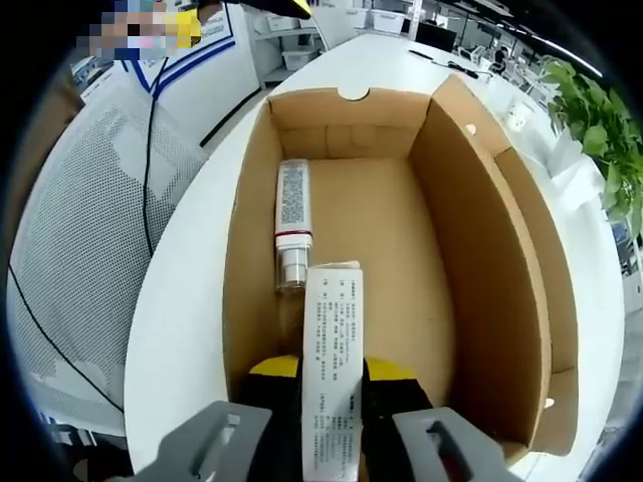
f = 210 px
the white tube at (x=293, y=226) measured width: 2.7 centimetres
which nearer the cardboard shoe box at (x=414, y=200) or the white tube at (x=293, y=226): the white tube
